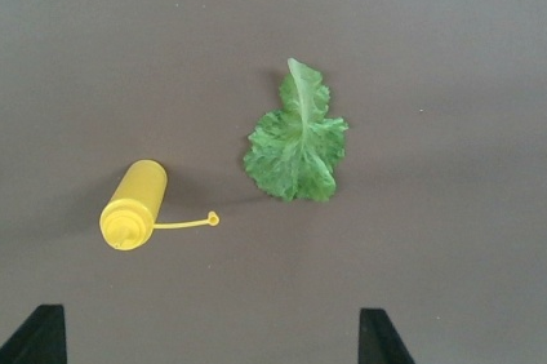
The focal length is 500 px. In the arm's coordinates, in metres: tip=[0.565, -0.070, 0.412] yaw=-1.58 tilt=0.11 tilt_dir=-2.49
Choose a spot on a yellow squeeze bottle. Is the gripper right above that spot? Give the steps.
Yellow squeeze bottle: at (130, 213)
Spot straight below the gripper: (211, 116)
Gap right in the picture ≈ -0.070 m
Gap up in the picture ≈ -0.057 m
Picture right, in the arm's axes = (cos(yaw), sin(yaw)) = (cos(-1.58), sin(-1.58)) = (-0.009, -1.000)
Picture up, in the arm's axes = (-sin(yaw), cos(yaw)) = (1.000, -0.009)
Move = gap right × picture right + gap up × picture up = -0.070 × (-0.009, -1.000) + (-0.057) × (1.000, -0.009) = (-0.056, 0.071) m
Target = tip + move = (0.565, -0.070) + (-0.056, 0.071) = (0.509, 0.001) m
Distance to move = √((-0.056)² + 0.071²) = 0.090 m
Lined up (within 0.02 m)? 0.090 ≥ 0.02, so no
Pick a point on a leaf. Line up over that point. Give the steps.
Leaf: at (293, 155)
Spot straight below the gripper: (211, 116)
Gap right in the picture ≈ 0.092 m
Gap up in the picture ≈ -0.044 m
Picture right, in the arm's axes = (cos(yaw), sin(yaw)) = (cos(-1.58), sin(-1.58)) = (-0.009, -1.000)
Picture up, in the arm's axes = (-sin(yaw), cos(yaw)) = (1.000, -0.009)
Move = gap right × picture right + gap up × picture up = 0.092 × (-0.009, -1.000) + (-0.044) × (1.000, -0.009) = (-0.045, -0.092) m
Target = tip + move = (0.565, -0.070) + (-0.045, -0.092) = (0.520, -0.162) m
Distance to move = √((-0.045)² + (-0.092)²) = 0.102 m
Lined up to begin with (within 0.02 m)? 0.102 ≥ 0.02, so no
